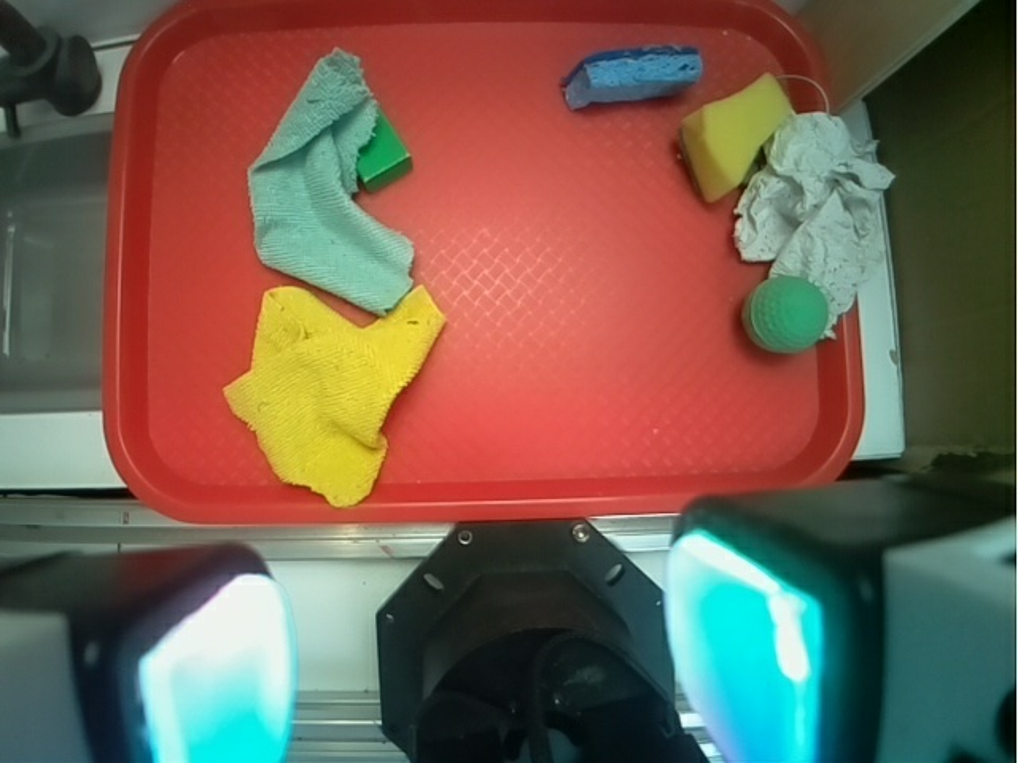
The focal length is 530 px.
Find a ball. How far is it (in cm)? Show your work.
Position in the image: (783, 312)
Opposite edges: (743, 311), (827, 319)
Span in pixels = sqrt((827 - 743)**2 + (319 - 311)**2) = 84 px
Actual span ~ 4.2 cm
Depth = focal length * actual span / span in pixels = 530 * 4.2 / 84 = 26.5 cm
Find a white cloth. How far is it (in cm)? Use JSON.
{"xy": [815, 205], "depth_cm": 27.4}
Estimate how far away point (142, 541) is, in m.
0.287
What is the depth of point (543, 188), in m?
0.299
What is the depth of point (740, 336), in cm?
29.8
